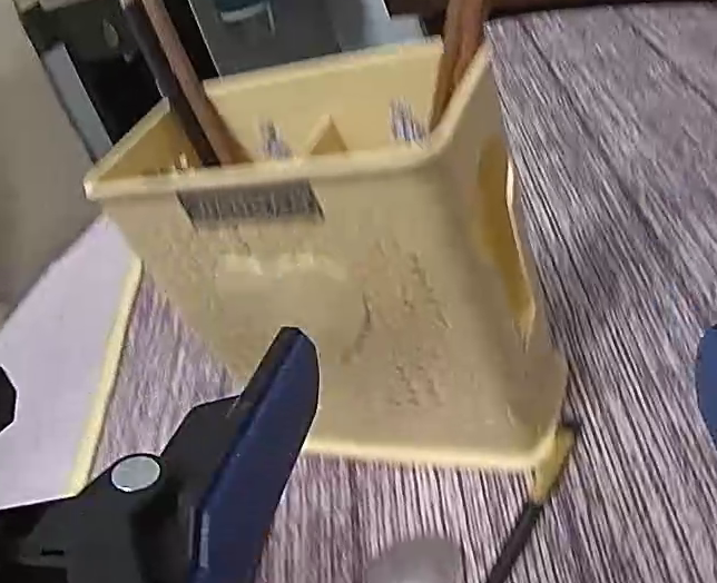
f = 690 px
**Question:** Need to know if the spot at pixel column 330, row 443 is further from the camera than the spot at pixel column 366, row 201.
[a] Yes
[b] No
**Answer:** [a]

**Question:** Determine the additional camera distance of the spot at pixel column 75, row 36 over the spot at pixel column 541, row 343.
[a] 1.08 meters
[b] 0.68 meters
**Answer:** [b]

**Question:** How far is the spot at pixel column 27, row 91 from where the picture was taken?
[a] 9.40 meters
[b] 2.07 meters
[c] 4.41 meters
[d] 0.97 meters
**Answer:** [d]

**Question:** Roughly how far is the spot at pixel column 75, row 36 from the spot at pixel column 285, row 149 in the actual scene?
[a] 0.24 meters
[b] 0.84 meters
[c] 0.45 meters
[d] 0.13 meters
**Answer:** [b]

